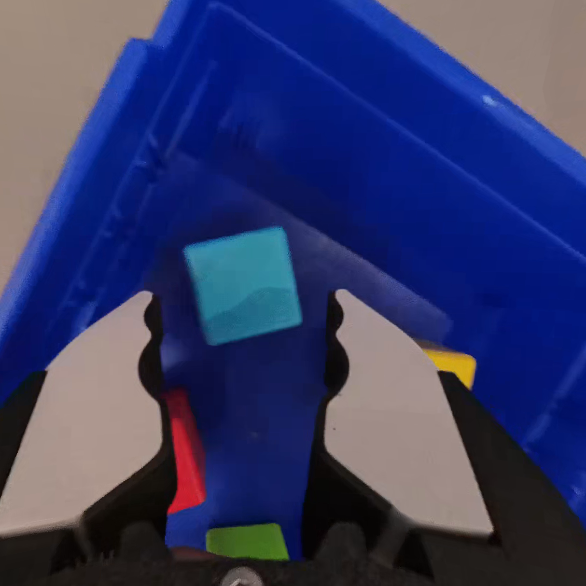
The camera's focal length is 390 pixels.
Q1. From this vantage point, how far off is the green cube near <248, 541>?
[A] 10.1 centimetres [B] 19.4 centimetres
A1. B

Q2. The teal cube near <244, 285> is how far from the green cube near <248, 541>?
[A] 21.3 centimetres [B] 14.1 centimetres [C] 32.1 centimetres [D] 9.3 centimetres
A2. B

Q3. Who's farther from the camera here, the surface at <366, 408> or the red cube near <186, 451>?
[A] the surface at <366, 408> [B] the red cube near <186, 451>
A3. B

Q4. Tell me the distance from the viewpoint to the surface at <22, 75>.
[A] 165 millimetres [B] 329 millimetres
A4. A

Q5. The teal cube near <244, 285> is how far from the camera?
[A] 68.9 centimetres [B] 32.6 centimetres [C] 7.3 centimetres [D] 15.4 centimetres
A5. D

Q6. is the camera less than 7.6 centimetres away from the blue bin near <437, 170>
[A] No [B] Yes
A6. A

